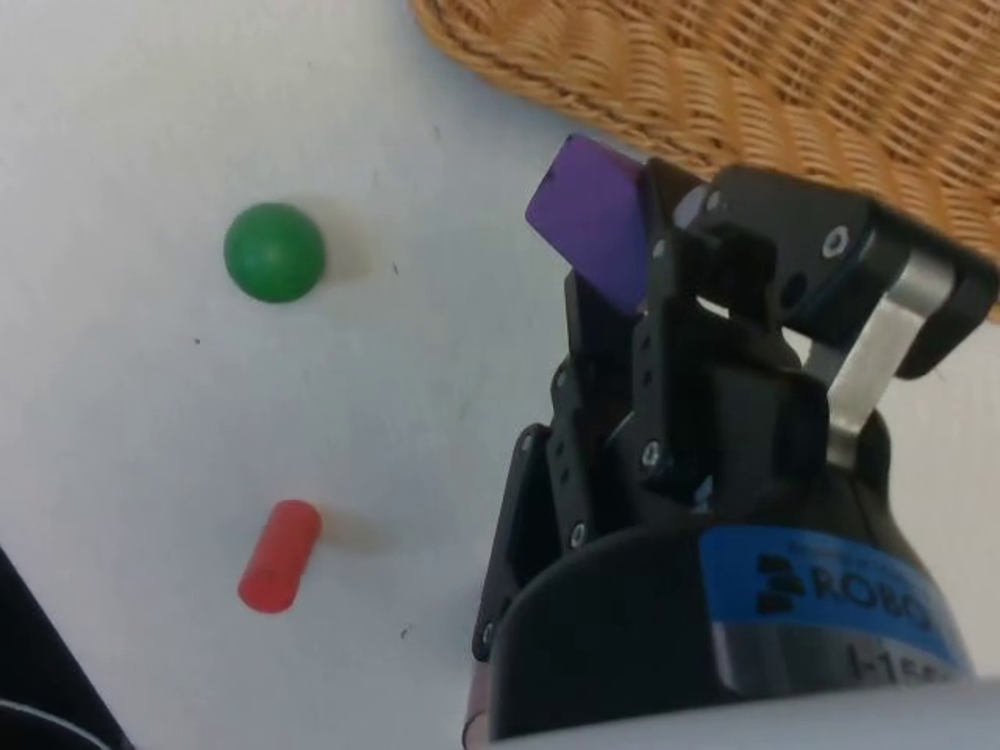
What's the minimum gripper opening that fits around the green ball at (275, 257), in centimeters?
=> 4.2
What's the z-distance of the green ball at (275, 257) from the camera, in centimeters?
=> 40.8
